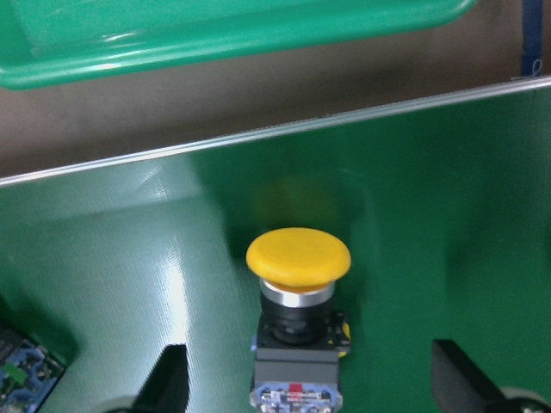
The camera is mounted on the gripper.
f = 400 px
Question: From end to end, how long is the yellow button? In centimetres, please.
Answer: 4.0 cm

